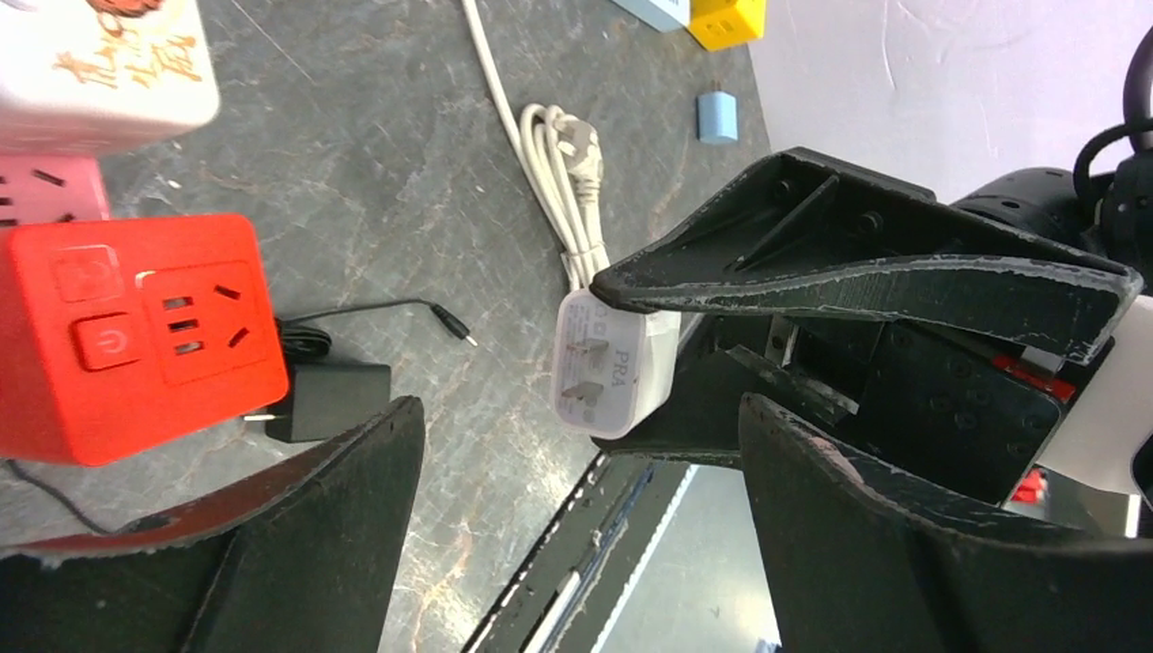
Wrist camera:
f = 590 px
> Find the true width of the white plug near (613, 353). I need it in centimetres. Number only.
3.7
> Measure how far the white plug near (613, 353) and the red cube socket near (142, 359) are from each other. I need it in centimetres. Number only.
12.3
